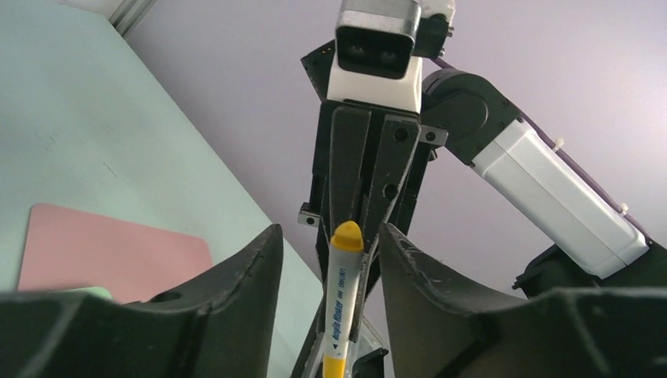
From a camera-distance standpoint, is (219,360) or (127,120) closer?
(219,360)

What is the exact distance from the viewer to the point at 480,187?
2.143ft

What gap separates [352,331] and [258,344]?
96 mm

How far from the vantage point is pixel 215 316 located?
0.063 meters

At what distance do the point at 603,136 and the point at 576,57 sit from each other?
151 millimetres

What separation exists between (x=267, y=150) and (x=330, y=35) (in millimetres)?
258

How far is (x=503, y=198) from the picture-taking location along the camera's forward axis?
650 millimetres

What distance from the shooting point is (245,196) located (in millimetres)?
678

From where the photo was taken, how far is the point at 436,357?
66mm

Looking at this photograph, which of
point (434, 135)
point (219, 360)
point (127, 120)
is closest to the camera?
point (219, 360)

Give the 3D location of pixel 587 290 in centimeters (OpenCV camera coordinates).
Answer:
(2.6, 1.0, 3.5)

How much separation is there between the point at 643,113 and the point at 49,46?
0.962m

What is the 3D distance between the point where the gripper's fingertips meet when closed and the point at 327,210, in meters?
0.067

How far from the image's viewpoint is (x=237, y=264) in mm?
97

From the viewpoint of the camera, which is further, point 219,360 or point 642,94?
point 642,94

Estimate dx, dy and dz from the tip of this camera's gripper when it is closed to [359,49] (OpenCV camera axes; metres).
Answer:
(0.015, -0.094, 0.033)

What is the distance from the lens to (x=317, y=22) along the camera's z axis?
626 millimetres

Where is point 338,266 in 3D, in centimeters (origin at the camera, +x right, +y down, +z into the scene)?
(0.1, 3.2, 14.2)

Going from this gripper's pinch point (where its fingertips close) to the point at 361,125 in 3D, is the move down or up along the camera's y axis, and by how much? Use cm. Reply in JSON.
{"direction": "up", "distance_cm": 5.4}

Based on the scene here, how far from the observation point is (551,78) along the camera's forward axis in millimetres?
595

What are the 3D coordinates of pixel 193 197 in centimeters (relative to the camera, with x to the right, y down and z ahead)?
(-23.3, 1.1, 55.5)

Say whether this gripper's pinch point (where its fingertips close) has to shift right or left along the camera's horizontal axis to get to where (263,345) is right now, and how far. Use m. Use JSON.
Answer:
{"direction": "left", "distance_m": 0.020}

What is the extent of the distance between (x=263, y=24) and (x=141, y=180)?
37.0cm

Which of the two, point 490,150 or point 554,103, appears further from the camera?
point 554,103

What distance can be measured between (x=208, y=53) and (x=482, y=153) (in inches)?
23.89

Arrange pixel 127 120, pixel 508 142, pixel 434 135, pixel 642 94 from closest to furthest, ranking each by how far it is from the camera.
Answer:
pixel 434 135 < pixel 508 142 < pixel 127 120 < pixel 642 94

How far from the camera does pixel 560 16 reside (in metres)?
0.570
